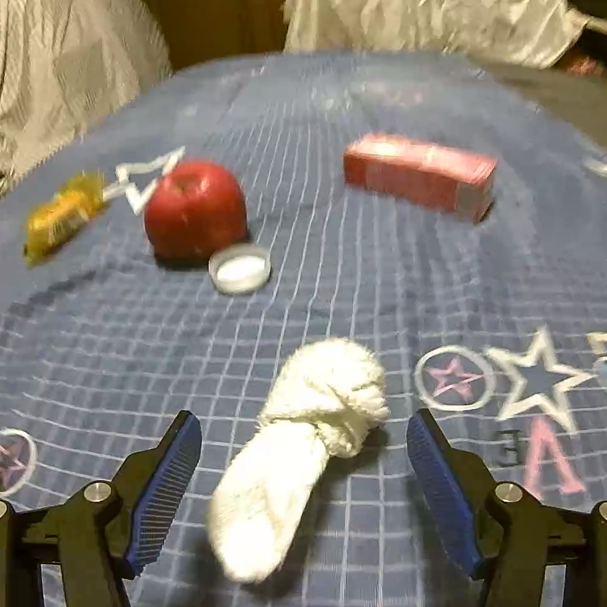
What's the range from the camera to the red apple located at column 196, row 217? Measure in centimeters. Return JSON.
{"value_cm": 22.9}
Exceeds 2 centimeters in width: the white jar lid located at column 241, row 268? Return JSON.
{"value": true}
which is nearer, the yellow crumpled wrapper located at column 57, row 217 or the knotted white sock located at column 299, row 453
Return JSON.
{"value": "knotted white sock"}
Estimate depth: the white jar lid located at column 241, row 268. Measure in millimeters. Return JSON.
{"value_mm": 233}
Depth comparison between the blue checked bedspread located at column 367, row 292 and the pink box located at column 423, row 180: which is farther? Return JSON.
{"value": "pink box"}
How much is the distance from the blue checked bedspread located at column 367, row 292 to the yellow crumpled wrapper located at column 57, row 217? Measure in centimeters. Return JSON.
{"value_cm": 29.1}
